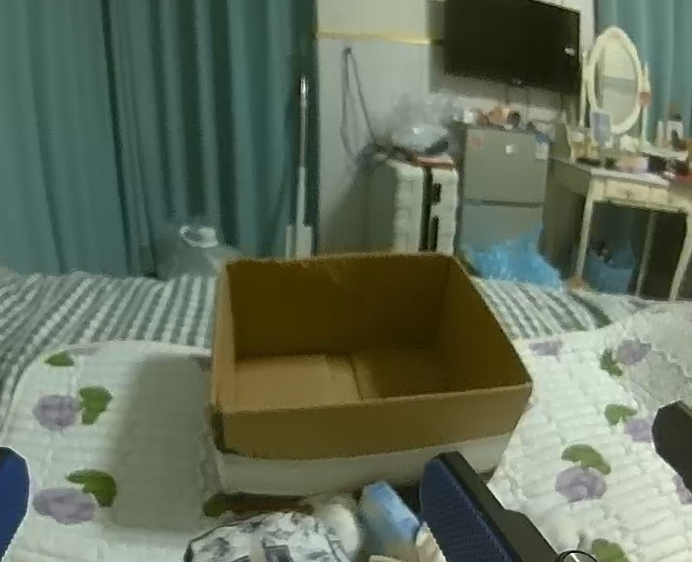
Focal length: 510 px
How far apart are the point at column 88, row 15 and the point at column 532, row 110 in real space, point to point, in metres? Number only. 1.99
I'd like the distance from the camera to the point at column 207, row 507. Answer in metres. Number only. 0.34
Depth estimate for the point at column 532, row 110, please. Answer in metres. Number only. 2.27
Is the point at column 88, row 15 farther from the camera than the point at column 286, row 494, or is it the other way around? point at column 88, row 15
I'm trying to figure out if the point at column 196, row 171 or the point at column 532, row 430 is closer to the camera. Which? point at column 532, row 430
What's the distance from my viewpoint to the point at column 435, row 236, in metres? Number only. 2.00
